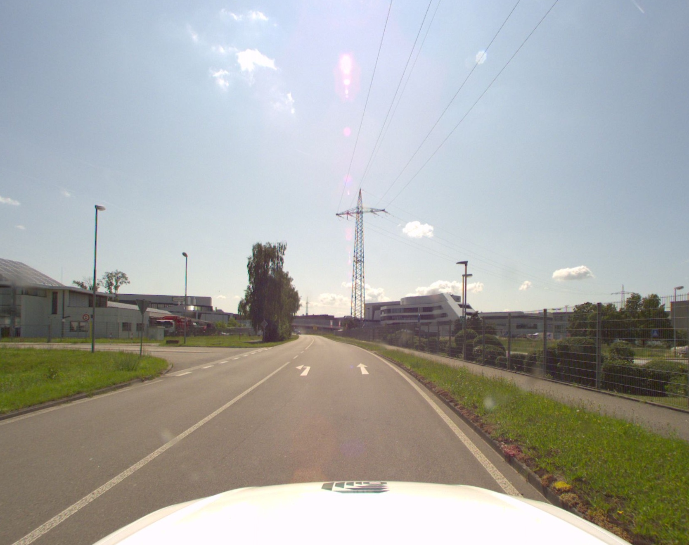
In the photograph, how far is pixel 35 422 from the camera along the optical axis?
22.3 feet

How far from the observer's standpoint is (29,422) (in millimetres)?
6723

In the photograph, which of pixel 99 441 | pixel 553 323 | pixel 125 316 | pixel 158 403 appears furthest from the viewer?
pixel 125 316

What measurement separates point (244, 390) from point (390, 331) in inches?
1290

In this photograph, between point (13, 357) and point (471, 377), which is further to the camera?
point (13, 357)

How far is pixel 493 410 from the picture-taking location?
243 inches

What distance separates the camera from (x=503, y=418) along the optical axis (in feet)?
18.1

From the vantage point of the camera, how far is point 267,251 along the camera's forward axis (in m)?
57.6

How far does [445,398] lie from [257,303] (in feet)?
165

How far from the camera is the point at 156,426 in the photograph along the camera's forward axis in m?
6.35

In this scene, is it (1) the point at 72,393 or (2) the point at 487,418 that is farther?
(1) the point at 72,393

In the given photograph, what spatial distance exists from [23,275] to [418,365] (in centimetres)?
4664

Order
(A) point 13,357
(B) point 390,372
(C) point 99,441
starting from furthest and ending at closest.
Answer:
(A) point 13,357, (B) point 390,372, (C) point 99,441

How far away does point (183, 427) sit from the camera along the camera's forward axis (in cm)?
625

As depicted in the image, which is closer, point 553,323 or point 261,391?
point 261,391

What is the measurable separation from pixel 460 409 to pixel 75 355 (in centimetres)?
2079

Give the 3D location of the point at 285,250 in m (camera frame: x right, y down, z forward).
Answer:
(-8.43, -2.98, 58.99)

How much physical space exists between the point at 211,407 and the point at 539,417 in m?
6.20

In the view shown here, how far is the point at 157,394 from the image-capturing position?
990 centimetres

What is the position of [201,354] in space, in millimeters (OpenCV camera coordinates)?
(-9473, 5397, 26290)

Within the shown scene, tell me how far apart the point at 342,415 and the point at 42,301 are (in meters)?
60.9

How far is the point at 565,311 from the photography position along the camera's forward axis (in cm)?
1091

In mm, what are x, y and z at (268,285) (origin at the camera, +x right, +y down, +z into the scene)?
(-10606, 1880, 56806)
